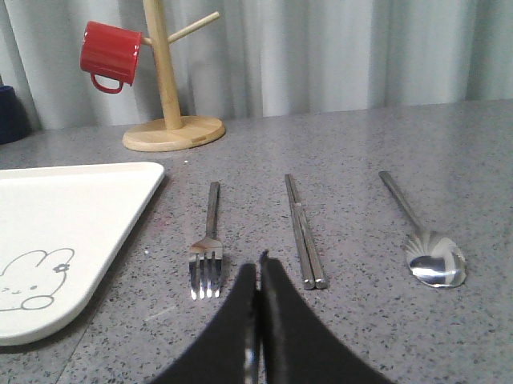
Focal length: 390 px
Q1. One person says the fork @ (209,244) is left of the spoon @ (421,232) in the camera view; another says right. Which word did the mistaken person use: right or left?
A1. right

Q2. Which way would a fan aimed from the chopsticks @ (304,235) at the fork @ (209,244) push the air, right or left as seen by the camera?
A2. left

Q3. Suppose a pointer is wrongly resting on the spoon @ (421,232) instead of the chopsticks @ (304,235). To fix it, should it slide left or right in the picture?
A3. left

